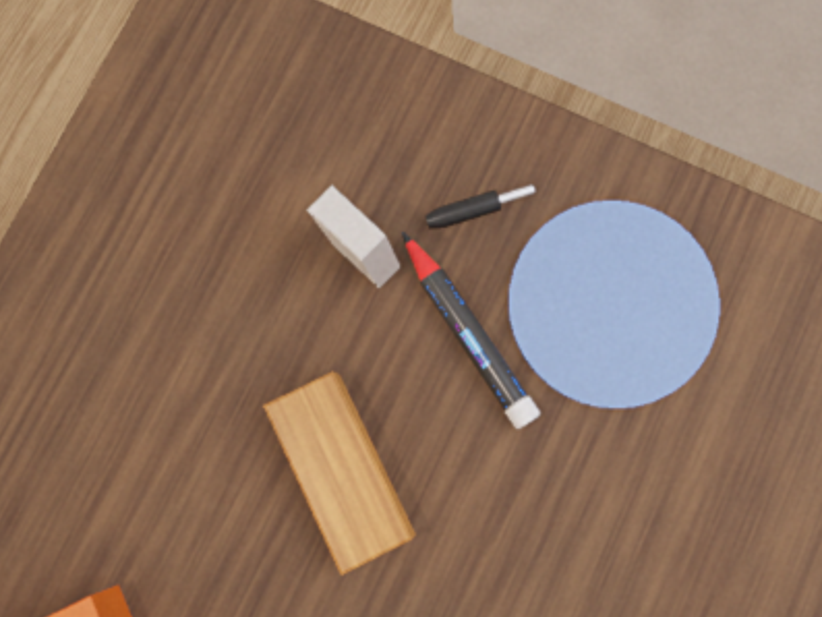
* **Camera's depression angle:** 80°
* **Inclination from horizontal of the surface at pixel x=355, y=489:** 0°
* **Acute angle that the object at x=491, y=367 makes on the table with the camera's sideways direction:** 57°
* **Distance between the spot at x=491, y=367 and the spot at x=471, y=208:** 76 millimetres
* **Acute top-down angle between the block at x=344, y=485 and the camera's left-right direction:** 64°
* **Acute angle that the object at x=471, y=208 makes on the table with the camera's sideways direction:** 17°
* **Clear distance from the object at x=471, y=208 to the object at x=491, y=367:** 10 millimetres
